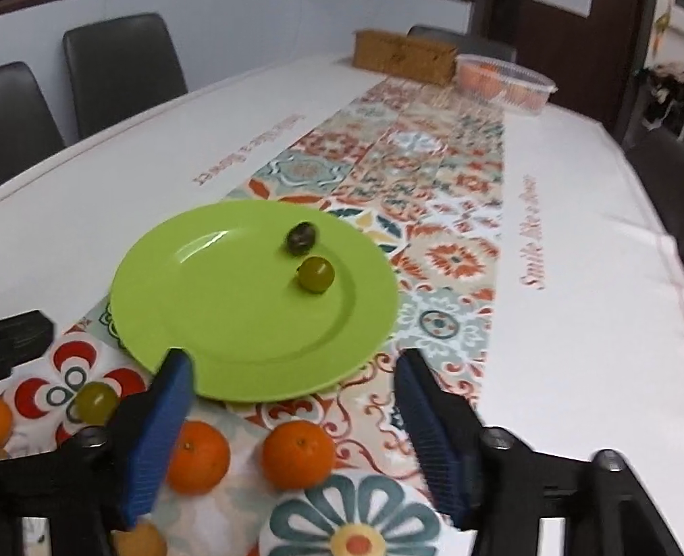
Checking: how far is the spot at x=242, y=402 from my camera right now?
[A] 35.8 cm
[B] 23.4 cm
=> B
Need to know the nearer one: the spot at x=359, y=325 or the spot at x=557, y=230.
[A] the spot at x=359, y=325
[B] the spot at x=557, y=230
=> A
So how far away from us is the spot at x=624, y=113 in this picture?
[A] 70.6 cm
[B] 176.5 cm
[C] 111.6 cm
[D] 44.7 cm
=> B
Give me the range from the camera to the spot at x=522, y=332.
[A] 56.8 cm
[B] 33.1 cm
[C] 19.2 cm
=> B
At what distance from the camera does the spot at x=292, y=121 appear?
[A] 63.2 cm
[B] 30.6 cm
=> A
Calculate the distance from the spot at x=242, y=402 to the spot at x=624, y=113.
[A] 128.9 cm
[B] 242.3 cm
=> B
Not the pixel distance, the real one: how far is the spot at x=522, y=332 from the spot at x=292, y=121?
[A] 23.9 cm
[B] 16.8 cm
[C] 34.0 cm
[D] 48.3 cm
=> D
